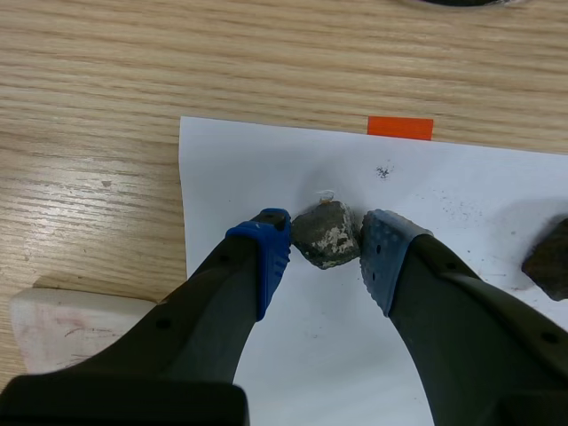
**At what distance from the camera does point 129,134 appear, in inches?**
4.7 inches

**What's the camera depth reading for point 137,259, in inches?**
5.5 inches

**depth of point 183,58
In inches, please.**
4.2 inches

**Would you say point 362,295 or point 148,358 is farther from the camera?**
point 362,295

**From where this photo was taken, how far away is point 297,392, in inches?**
6.5 inches

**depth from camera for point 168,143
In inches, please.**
4.7 inches

